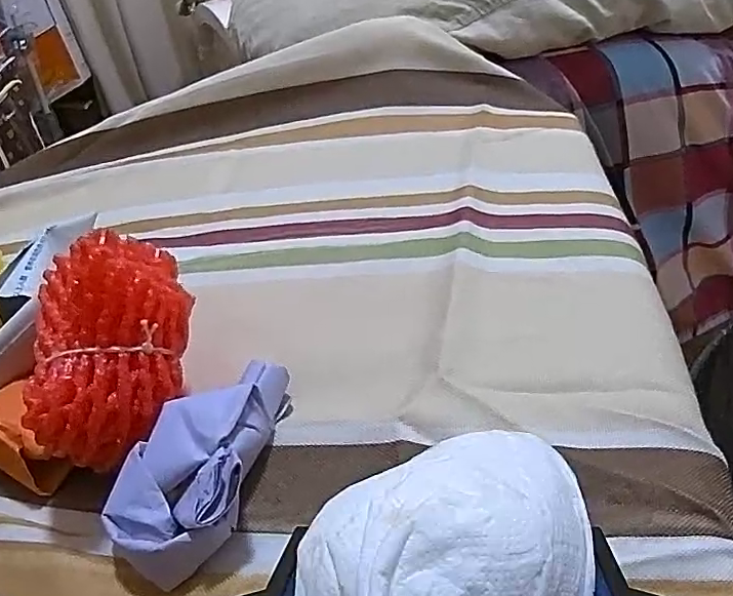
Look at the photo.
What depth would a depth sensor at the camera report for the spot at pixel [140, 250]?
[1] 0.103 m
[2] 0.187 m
2
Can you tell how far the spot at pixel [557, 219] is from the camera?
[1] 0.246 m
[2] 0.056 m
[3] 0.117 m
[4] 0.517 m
1
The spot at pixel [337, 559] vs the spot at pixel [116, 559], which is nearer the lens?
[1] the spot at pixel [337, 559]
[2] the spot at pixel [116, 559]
1
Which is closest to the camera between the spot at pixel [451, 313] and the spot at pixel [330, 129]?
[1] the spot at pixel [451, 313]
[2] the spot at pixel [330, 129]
1
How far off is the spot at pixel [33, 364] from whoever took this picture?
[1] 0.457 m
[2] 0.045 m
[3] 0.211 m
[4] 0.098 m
3
